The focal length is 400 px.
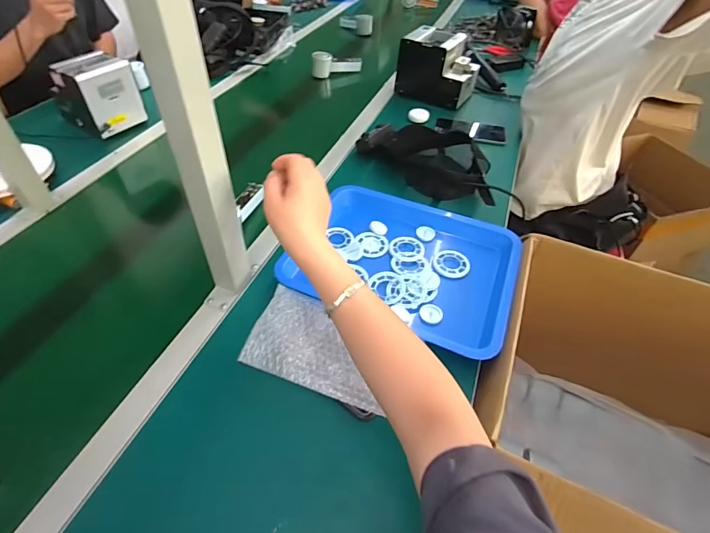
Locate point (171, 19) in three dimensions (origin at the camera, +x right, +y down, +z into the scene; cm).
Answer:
(-16.1, -21.6, 32.4)

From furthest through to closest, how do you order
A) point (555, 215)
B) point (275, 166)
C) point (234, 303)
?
point (555, 215)
point (234, 303)
point (275, 166)

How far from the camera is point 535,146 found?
88.2cm

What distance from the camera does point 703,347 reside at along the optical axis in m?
0.654

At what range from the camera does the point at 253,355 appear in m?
0.512

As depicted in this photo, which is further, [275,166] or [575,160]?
[575,160]

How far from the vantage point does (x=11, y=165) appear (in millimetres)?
634

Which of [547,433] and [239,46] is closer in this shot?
[547,433]

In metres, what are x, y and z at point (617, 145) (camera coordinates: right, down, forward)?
(0.657, -0.309, 1.027)

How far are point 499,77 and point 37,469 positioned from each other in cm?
128.2

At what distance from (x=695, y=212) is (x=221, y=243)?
4.579 feet

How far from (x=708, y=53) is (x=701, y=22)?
0.077 m

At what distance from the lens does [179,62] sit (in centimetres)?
34.8

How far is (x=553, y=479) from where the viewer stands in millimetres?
429

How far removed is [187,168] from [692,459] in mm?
994

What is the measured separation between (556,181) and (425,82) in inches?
15.93

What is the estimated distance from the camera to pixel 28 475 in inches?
21.40

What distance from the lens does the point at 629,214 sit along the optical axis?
0.879 meters

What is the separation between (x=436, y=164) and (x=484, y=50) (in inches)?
28.28

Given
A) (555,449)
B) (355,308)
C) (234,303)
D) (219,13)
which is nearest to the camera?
(355,308)

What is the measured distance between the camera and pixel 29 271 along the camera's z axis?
0.831 m

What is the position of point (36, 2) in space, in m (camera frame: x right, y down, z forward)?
(-0.739, -0.611, 0.834)

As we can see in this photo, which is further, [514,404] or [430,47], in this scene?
[430,47]
